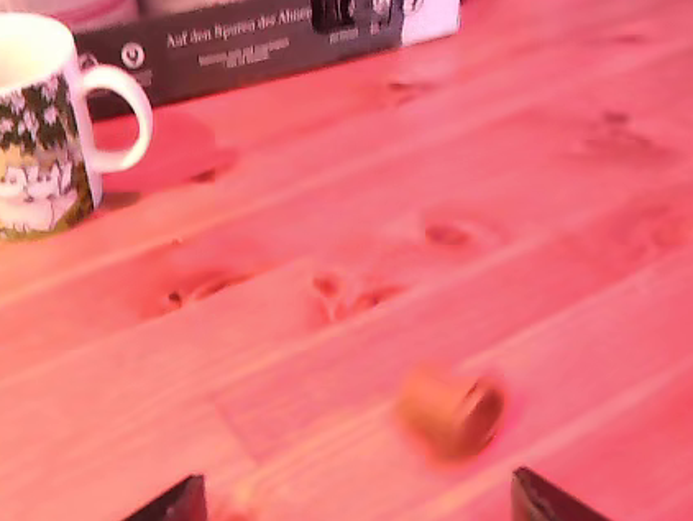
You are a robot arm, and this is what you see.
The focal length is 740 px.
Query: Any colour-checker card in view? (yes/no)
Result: no
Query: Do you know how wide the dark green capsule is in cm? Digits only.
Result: no dark green capsule visible
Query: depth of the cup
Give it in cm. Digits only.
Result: 31.6
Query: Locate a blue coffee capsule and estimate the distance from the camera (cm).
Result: blue coffee capsule not visible
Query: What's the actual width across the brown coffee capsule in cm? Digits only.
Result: 3.8
